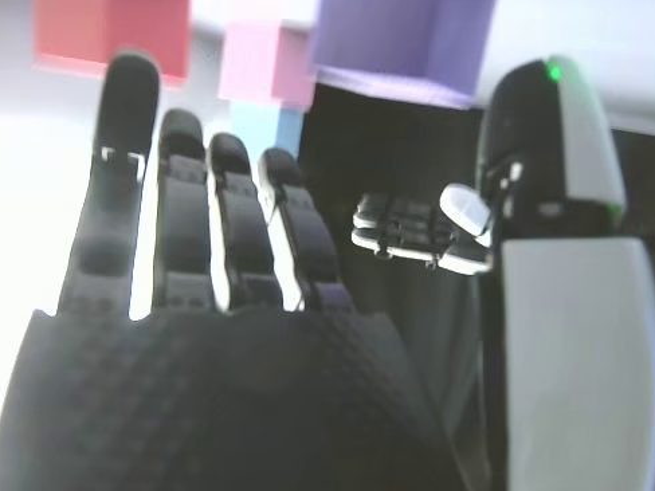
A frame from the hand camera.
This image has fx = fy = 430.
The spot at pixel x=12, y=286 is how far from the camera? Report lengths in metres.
0.443

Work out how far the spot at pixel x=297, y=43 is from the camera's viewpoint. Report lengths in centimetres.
37.7

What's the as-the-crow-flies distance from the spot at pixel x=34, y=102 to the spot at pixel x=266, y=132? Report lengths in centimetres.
23.1

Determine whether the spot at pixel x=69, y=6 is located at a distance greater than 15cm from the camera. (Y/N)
Y

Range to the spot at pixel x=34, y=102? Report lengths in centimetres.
40.6

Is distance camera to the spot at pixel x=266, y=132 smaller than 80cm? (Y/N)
Y

